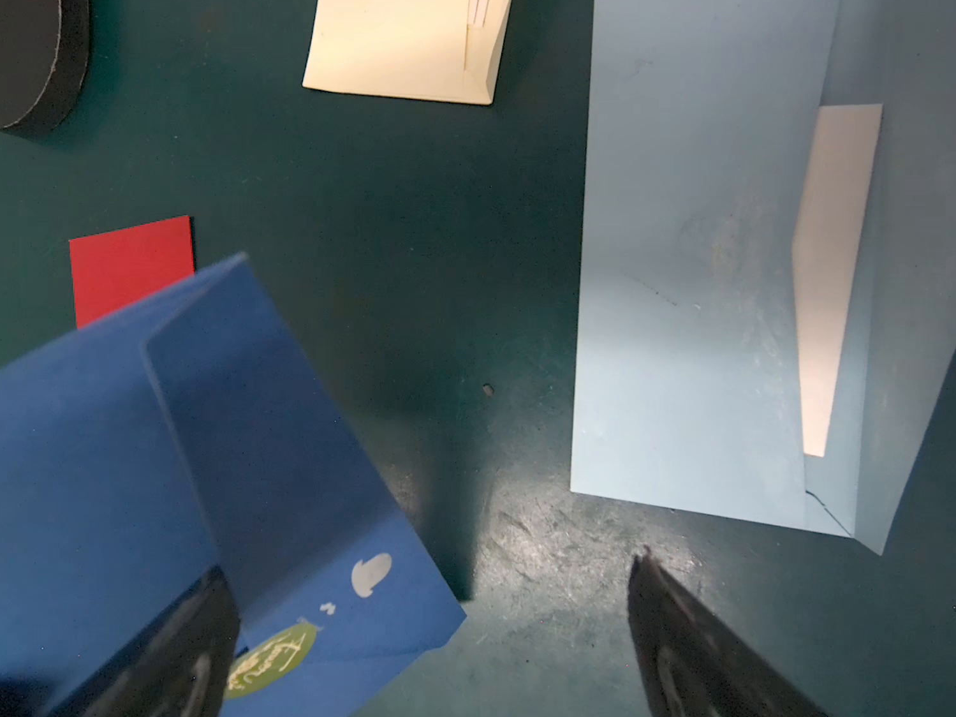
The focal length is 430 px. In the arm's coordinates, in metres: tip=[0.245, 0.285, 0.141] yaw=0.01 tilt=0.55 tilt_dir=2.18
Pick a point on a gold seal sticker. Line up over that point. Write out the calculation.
Gold seal sticker: at (272, 661)
Where the gripper would land: (509, 451)
Error right in the picture ≈ -0.052 m
Error up in the picture ≈ -0.034 m
Picture right, in the arm's axes = (cos(yaw), sin(yaw)) = (cos(0.01), sin(0.01)) = (1.000, 0.010)
Picture up, in the arm's axes = (-sin(yaw), cos(yaw)) = (-0.010, 1.000)
Move = error right × picture right + error up × picture up = -0.052 × (1.000, 0.010) + (-0.034) × (-0.010, 1.000) = (-0.052, -0.035) m
New position = tip + move = (0.245, 0.285) + (-0.052, -0.035) = (0.193, 0.250) m
Length of the move = √((-0.052)² + (-0.035)²) = 0.063 m
Lined up already (within 0.02 m)? 0.063 ≥ 0.02, so no
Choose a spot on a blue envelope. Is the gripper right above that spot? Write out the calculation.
Blue envelope: at (9, 531)
Where the gripper would land: (509, 451)
Error right in the picture ≈ -0.060 m
Error up in the picture ≈ 0.022 m, ignoring height (the point only appears below the landing spot because of the viewpoint)
Picture right, in the arm's axes = (cos(yaw), sin(yaw)) = (cos(0.01), sin(0.01)) = (1.000, 0.010)
Picture up, in the arm's axes = (-sin(yaw), cos(yaw)) = (-0.010, 1.000)
Move = error right × picture right + error up × picture up = -0.060 × (1.000, 0.010) + 0.022 × (-0.010, 1.000) = (-0.060, 0.021) m
New position = tip + move = (0.245, 0.285) + (-0.060, 0.021) = (0.185, 0.306) m
Length of the move = √((-0.060)² + 0.021²) = 0.064 m
Lined up (within 0.02 m)? 0.064 ≥ 0.02, so no
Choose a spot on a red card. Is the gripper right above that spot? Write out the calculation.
Red card: at (128, 262)
Where the gripper would land: (509, 451)
Error right in the picture ≈ -0.257 m
Error up in the picture ≈ 0.101 m
Picture right, in the arm's axes = (cos(yaw), sin(yaw)) = (cos(0.01), sin(0.01)) = (1.000, 0.010)
Picture up, in the arm's axes = (-sin(yaw), cos(yaw)) = (-0.010, 1.000)
Move = error right × picture right + error up × picture up = -0.257 × (1.000, 0.010) + 0.101 × (-0.010, 1.000) = (-0.258, 0.098) m
New position = tip + move = (0.245, 0.285) + (-0.258, 0.098) = (-0.013, 0.383) m
Length of the move = √((-0.258)² + 0.098²) = 0.276 m
Lined up (within 0.02 m)? 0.276 ≥ 0.02, so no
